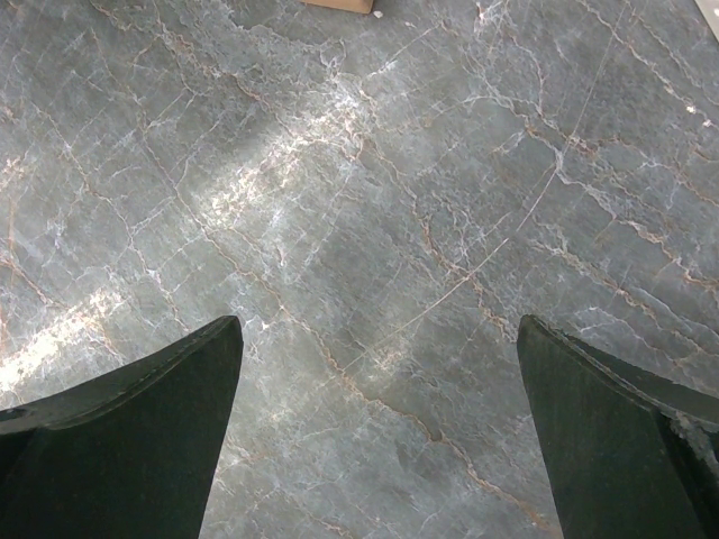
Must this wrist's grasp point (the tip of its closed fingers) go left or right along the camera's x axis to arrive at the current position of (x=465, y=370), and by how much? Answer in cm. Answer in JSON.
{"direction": "right", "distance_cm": 3.5}

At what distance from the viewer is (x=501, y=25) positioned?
17.0 cm

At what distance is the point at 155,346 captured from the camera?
217 millimetres

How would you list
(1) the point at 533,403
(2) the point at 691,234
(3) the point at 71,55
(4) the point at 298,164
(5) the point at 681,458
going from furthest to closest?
(3) the point at 71,55
(4) the point at 298,164
(2) the point at 691,234
(1) the point at 533,403
(5) the point at 681,458

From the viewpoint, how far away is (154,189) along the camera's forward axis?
211 millimetres

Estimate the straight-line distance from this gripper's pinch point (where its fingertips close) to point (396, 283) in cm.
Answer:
4.1

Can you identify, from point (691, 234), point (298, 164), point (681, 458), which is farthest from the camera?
point (298, 164)

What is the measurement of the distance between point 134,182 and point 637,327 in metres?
0.209

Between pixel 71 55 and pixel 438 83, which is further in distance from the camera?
pixel 71 55

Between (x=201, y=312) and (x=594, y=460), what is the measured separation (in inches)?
6.45

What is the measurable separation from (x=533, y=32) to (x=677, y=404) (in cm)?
14.0

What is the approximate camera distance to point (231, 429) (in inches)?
8.31

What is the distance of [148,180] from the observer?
211mm

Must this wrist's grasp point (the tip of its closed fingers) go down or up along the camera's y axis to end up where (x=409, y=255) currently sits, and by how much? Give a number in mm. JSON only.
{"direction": "up", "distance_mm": 23}

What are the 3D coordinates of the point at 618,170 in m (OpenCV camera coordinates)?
(0.090, -0.035, 0.164)

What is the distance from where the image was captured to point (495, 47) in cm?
17.1

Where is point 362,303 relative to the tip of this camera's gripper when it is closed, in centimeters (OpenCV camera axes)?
(-0.5, -0.4, 4.2)

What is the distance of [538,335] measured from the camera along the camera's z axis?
12.7cm

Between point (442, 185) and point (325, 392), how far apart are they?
9.5 centimetres

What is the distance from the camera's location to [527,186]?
0.172m

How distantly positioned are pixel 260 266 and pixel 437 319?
75 mm

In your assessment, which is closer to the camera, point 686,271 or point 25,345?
point 686,271

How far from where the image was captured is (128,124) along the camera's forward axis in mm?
211

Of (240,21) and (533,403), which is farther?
(240,21)

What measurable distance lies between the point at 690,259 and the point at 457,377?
9.2 centimetres

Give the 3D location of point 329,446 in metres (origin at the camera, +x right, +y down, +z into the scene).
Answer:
(-0.012, 0.073, 0.200)

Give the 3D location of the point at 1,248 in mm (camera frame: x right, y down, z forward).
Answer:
(-166, -10, 233)
